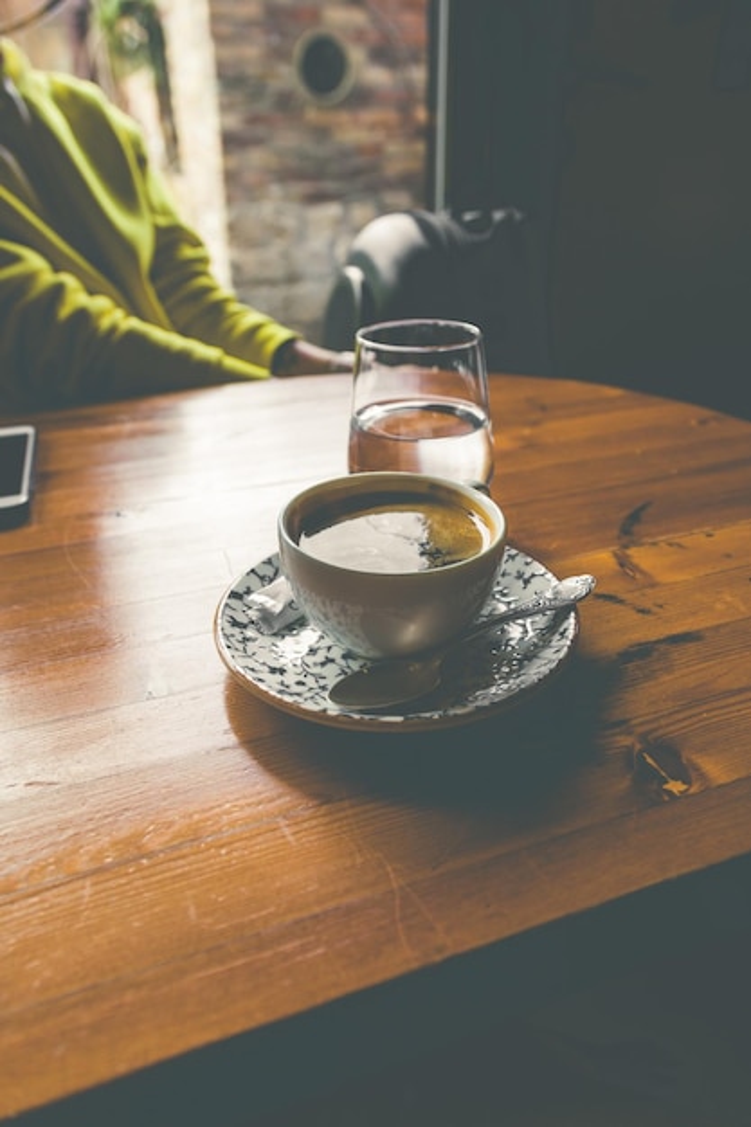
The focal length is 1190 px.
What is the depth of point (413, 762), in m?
0.483
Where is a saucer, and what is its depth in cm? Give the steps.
Position in the image: (452, 703)
Endpoints: (222, 659), (568, 652)
Apparent span = √((568 - 222)² + (659 - 652)²) = 346 px
True span ≈ 15.1 cm
Depth = focal length × true span / apparent span = 1190 × 15.1 / 346 = 51.9 cm
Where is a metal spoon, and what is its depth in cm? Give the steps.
Position in the image: (431, 665)
Endpoints: (339, 706), (593, 578)
Apparent span = √((593 - 339)² + (706 - 578)²) = 284 px
True span ≈ 11.9 cm
Depth = focal length × true span / apparent span = 1190 × 11.9 / 284 = 49.9 cm
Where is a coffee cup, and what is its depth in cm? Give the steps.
Position in the image: (391, 558)
Endpoints: (280, 558), (499, 558)
Apparent span = 499 - 280 = 219 px
True span ≈ 9.5 cm
Depth = focal length × true span / apparent span = 1190 × 9.5 / 219 = 51.6 cm
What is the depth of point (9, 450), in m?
0.784
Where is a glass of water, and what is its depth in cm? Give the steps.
Position in the image: (422, 400)
Endpoints: (398, 321), (443, 476)
Apparent span = √((443 - 398)² + (476 - 321)²) = 161 px
True span ≈ 8.4 cm
Depth = focal length × true span / apparent span = 1190 × 8.4 / 161 = 62.1 cm
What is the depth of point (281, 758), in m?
0.487
